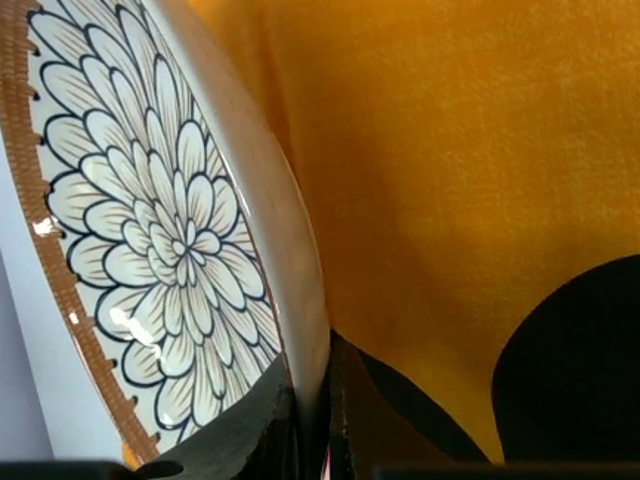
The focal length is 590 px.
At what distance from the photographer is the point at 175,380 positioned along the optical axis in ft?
0.785

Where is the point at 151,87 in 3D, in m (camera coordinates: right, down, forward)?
(-0.054, -0.049, 0.194)

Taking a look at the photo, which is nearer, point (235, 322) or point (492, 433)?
point (492, 433)

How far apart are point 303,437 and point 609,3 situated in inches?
4.62

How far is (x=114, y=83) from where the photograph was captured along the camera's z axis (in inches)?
8.23

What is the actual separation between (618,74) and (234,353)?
152mm

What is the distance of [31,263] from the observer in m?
0.580

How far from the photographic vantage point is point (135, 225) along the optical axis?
0.790 ft

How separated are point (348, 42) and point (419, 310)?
3.61 inches

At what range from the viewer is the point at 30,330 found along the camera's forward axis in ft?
2.121

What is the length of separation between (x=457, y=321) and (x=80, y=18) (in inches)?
6.15

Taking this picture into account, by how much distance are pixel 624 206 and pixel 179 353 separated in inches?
6.80

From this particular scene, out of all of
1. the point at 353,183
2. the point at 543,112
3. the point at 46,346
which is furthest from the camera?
the point at 46,346

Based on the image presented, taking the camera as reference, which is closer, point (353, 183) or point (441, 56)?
point (441, 56)

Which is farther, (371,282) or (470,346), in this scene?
(371,282)

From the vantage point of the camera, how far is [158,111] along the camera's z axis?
0.643ft

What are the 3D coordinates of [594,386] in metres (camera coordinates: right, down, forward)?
(0.073, 0.039, 0.150)

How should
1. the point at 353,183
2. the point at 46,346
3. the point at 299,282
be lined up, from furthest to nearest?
the point at 46,346 > the point at 353,183 > the point at 299,282

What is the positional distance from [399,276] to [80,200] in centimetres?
14.1

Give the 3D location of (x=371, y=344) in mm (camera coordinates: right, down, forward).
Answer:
(19, 38, 211)

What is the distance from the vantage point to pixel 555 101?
0.484 ft

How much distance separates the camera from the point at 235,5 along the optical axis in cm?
23.9

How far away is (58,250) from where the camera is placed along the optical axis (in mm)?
259
